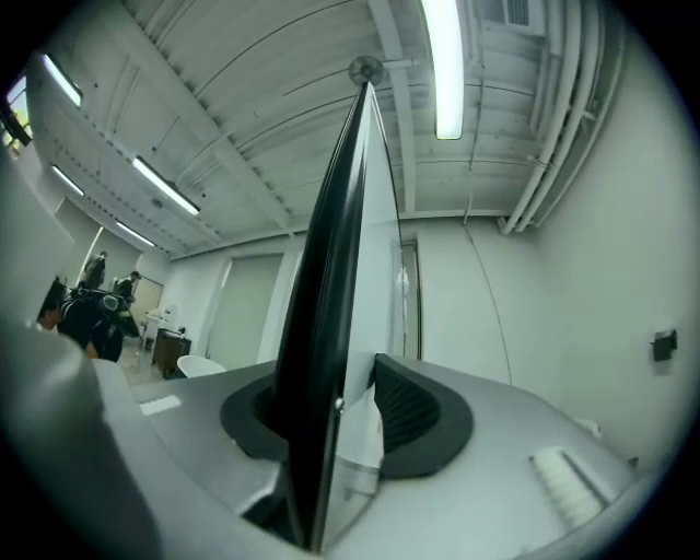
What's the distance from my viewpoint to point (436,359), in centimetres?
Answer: Close to 116.9 cm.
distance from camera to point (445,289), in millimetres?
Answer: Estimated at 1365 mm.
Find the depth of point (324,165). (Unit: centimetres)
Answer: Roughly 137.0 cm from the viewpoint.
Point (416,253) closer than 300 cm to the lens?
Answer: yes
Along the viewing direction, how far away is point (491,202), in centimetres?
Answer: The camera is 133.8 cm from point (491,202).
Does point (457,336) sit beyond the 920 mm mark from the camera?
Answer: yes
